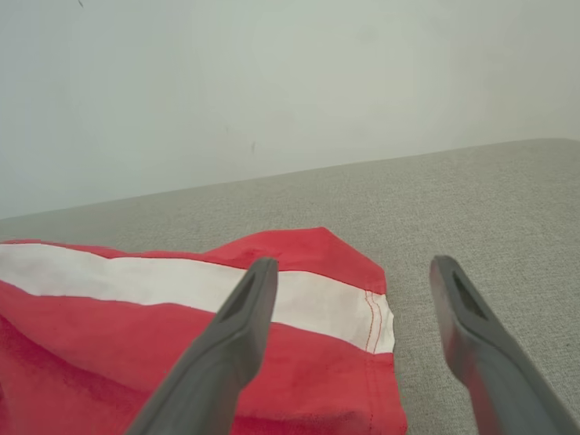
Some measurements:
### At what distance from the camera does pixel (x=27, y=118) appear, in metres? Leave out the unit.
0.708

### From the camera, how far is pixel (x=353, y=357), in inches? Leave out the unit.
8.0

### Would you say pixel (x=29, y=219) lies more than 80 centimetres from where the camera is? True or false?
false

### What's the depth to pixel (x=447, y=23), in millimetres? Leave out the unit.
565

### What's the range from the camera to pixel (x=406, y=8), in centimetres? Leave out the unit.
56.7

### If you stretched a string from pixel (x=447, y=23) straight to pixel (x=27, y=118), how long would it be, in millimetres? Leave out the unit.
673

